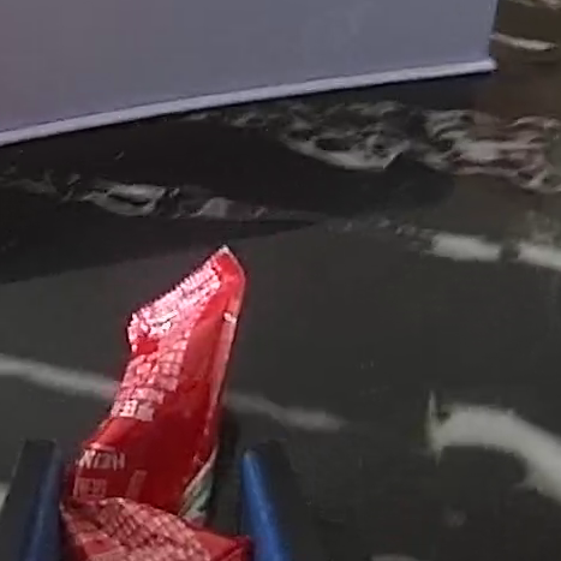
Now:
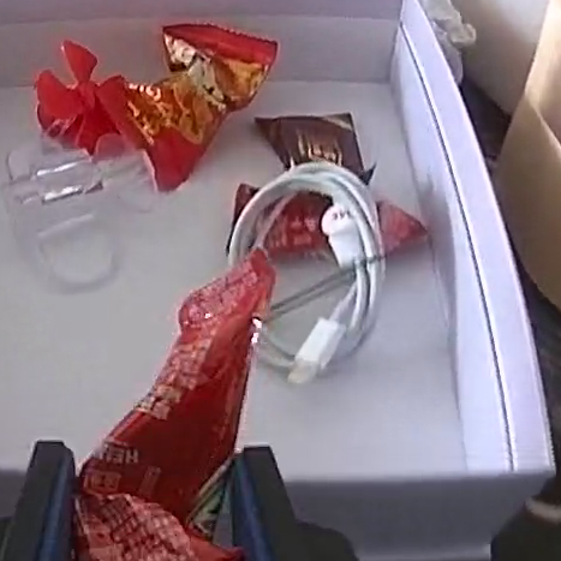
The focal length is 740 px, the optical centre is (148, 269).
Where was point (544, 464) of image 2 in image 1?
out of view
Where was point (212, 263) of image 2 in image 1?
out of view
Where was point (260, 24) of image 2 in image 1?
out of view
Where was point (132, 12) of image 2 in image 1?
out of view
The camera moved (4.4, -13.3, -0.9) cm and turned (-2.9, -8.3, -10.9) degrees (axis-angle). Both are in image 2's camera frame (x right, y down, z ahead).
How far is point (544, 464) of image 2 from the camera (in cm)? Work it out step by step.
In image 1: out of view, so can't triangulate
Estimated depth ~ 15.1 cm
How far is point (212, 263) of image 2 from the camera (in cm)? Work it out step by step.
In image 1: out of view, so can't triangulate
Estimated depth ~ 26.8 cm
